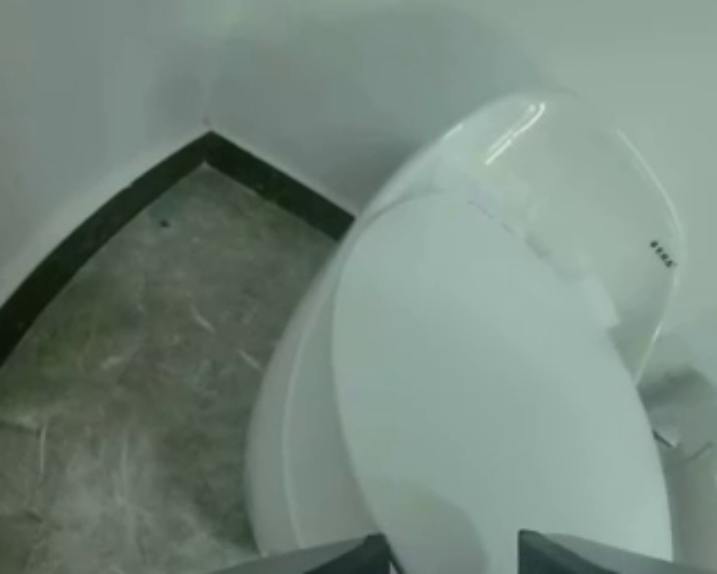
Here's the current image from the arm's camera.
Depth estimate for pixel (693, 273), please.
600 mm.
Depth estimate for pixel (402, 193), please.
346 mm.
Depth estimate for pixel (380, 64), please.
638 mm.
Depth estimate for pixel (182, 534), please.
431 mm.
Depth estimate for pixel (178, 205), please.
806 mm.
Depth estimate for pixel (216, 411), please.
572 mm.
